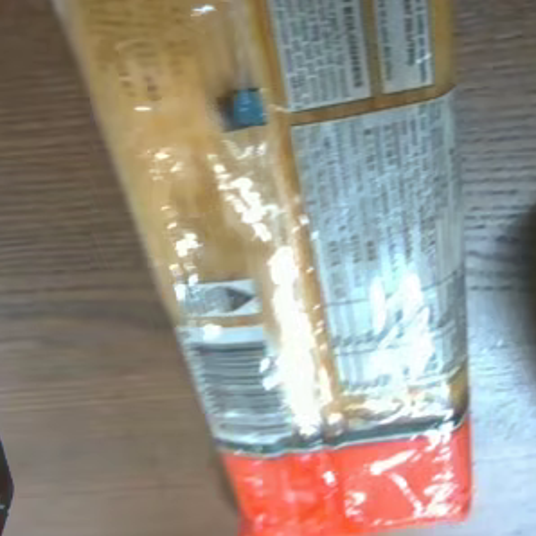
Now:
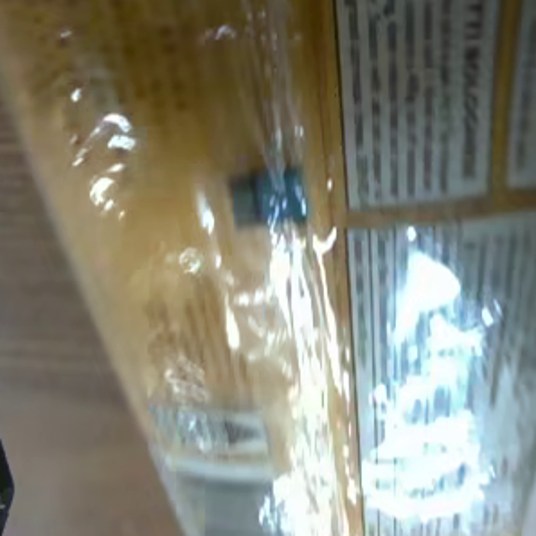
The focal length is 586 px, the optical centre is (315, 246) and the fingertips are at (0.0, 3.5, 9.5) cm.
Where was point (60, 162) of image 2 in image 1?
[114, 101]
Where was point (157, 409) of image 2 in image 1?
[178, 287]
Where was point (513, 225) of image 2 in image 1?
[393, 116]
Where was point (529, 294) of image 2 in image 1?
[414, 165]
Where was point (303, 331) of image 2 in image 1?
[273, 204]
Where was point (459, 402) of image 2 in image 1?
[385, 254]
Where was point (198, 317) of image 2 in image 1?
[203, 203]
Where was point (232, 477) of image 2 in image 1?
[237, 341]
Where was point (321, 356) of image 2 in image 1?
[288, 224]
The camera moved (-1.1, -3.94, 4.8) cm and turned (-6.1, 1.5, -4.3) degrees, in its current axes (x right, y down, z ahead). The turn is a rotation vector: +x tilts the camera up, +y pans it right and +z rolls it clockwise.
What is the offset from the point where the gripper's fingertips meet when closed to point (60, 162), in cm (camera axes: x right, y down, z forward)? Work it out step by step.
Match in image 1: (114, 101)
Lens distortion: small
Without the rotation = (114, 101) rotated by (6.1, -1.5, 4.3) degrees = (104, 15)
Shift in y = 15 − 162 = -147 px
Pixels from centre = 15 − 246 = -231 px
Depth = (focal length × move down − pixels from centre × move ahead) ÷ shift = (586 × (-3.94) − (-231) × 4.8) ÷ (-147) = (-2308.84 − (-1108.8)) ÷ (-147) = -1200.04 ÷ (-147) = 8.2 cm
Right of the camera = (x − centre x) × depth ÷ focal length = (60 − 315) × 8.2 ÷ 586 = -3.6 cm
Down from the camera = (y − centre y) × depth ÷ focal length = (162 − 246) × 8.2 ÷ 586 = -1.2 cm
Offset = (right, down, depth) − fingertips = (-3.6, -1.2, 8.2) − (0.0, 3.5, 9.5) = (-3.6, -4.7, -1.3) cm
If I closed now, would that point be between the fingertips? no
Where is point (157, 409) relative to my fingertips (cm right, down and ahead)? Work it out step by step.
Match in image 1: (178, 287)
Lens distortion: small
Without the rotation = (178, 287) rotated by (6.1, -1.5, 4.3) degrees = (161, 214)
Shift in y = 214 − 409 = -195 px
Pixels from centre = 214 − 246 = -32 px
Depth = (focal length × move down − pixels from centre × move ahead) ÷ shift = (586 × (-3.94) − (-32) × 4.8) ÷ (-195) = (-2308.84 − (-153.6)) ÷ (-195) = -2155.24 ÷ (-195) = 11.1 cm
Right of the camera = (x − centre x) × depth ÷ focal length = (157 − 315) × 11.1 ÷ 586 = -3.0 cm
Down from the camera = (y − centre y) × depth ÷ focal length = (409 − 246) × 11.1 ÷ 586 = 3.1 cm
Offset = (right, down, depth) − fingertips = (-3.0, 3.1, 11.1) − (0.0, 3.5, 9.5) = (-3.0, -0.4, 1.6) cm
If I closed now, would that point be between the fingertips? no
